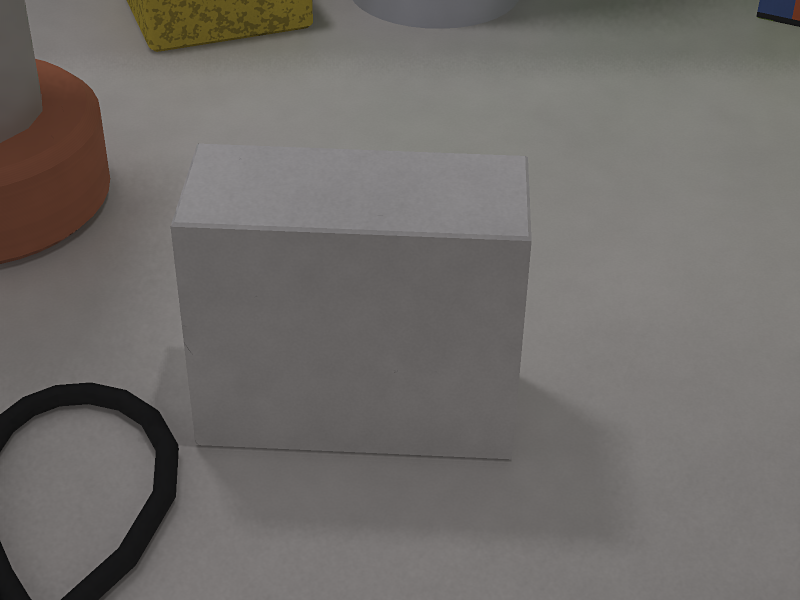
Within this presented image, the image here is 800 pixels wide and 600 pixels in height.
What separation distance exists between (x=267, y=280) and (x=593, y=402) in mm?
108

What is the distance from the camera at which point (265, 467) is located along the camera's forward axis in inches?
14.23

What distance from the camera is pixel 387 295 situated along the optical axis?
0.331m

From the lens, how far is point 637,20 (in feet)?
1.876

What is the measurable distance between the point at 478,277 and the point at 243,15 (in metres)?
0.260

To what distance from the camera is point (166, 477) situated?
1.147 feet

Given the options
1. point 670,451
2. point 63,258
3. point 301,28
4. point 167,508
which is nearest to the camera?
point 167,508

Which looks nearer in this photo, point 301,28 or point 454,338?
point 454,338

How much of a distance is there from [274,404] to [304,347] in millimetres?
22

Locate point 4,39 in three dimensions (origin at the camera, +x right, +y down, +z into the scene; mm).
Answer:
(-120, -79, 408)

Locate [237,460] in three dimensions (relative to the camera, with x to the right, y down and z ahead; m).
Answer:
(-0.044, 0.043, 0.363)

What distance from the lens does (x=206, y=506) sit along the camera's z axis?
35.0 cm

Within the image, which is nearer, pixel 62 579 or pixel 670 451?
pixel 62 579

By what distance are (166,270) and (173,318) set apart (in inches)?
0.98

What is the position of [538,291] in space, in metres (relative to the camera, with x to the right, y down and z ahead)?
(0.044, -0.003, 0.424)

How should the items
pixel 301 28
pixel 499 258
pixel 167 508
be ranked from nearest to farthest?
pixel 499 258 < pixel 167 508 < pixel 301 28

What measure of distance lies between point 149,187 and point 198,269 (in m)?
0.147

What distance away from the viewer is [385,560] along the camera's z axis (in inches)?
13.25

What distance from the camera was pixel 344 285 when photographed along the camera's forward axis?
330 mm

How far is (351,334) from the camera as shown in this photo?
33.9 centimetres

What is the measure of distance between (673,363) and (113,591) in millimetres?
174

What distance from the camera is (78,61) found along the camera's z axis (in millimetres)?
537
